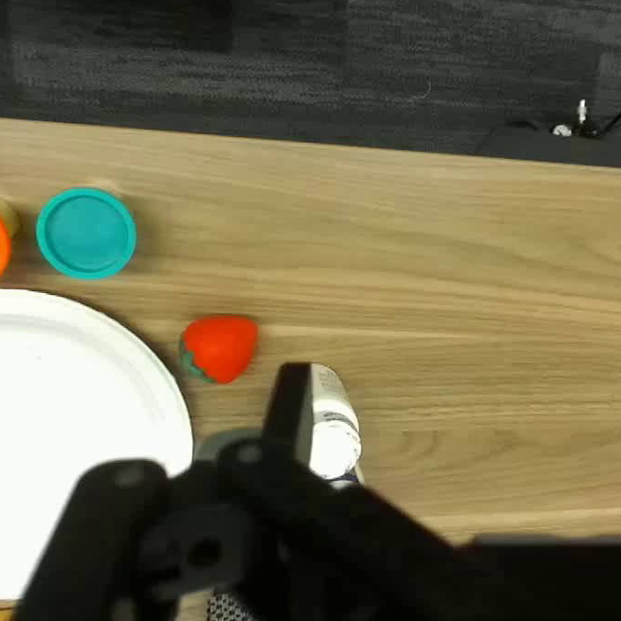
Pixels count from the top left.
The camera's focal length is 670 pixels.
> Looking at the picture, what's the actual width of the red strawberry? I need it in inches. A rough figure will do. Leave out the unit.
2
